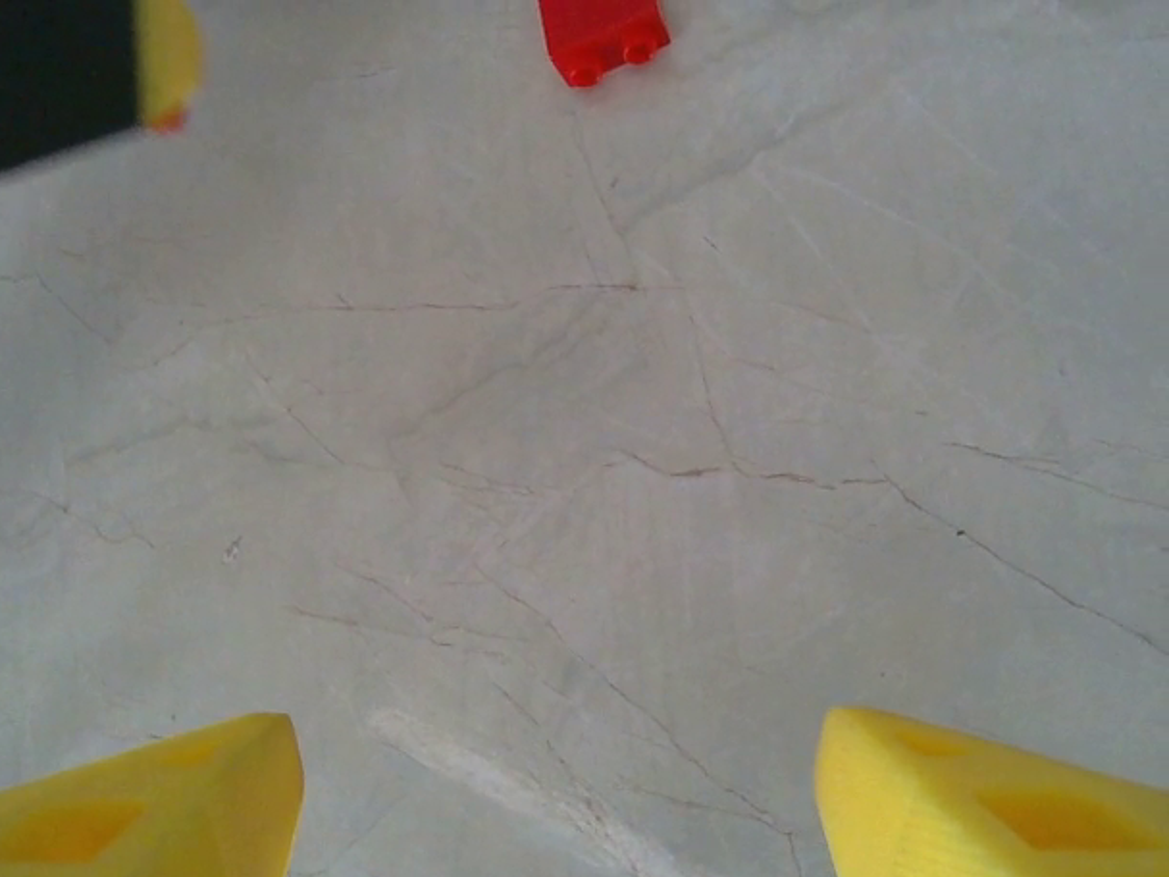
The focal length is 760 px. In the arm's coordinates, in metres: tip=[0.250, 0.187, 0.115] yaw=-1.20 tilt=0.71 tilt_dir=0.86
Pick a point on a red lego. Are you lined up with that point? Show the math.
Red lego: at (594, 37)
Spot straight below the gripper: (712, 663)
Gap right in the image ≈ -0.021 m
Gap up in the image ≈ 0.166 m
Image right, in the arm's axes = (cos(yaw), sin(yaw)) = (cos(-1.20), sin(-1.20)) = (0.362, -0.932)
Image up, in the arm's axes = (-sin(yaw), cos(yaw)) = (0.932, 0.362)
Move = gap right × image right + gap up × image up = -0.021 × (0.362, -0.932) + 0.166 × (0.932, 0.362) = (0.147, 0.080) m
New position = tip + move = (0.250, 0.187) + (0.147, 0.080) = (0.397, 0.267) m
Length of the move = √(0.147² + 0.080²) = 0.167 m
Lined up (within 0.02 m)? 0.167 ≥ 0.02, so no
